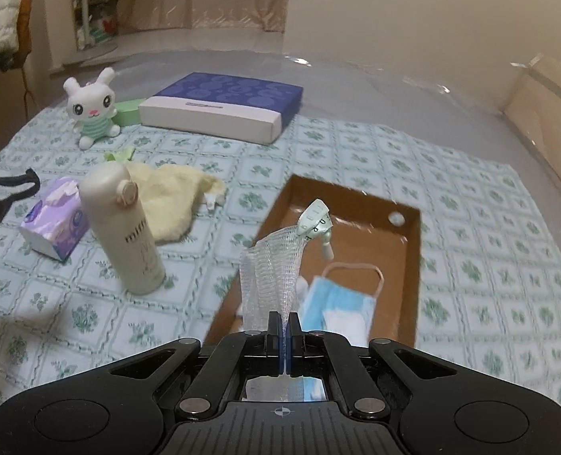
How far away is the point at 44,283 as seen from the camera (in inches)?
13.79

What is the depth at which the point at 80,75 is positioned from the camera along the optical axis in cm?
128.4

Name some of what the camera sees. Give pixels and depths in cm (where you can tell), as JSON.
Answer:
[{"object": "blue face mask", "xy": [342, 299], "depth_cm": 37.3}, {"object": "mesh pouch", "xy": [273, 267]}]

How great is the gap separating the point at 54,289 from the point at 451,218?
2.326ft

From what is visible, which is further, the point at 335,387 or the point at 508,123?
the point at 508,123

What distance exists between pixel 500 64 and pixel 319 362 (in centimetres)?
166.1

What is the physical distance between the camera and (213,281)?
390 mm

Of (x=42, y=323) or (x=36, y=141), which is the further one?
(x=36, y=141)

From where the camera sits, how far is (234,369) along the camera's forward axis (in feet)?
0.243

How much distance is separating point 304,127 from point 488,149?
0.648 metres

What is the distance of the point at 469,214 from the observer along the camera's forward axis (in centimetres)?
54.2

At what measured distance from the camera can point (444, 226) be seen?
0.504 metres

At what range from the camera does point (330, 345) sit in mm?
89

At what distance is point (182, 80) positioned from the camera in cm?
75.1

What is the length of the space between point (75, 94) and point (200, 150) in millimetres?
339

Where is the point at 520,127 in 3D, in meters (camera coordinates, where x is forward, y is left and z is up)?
(1.047, -1.168, 0.517)

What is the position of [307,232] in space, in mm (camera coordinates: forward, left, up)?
(149, -13, -2)
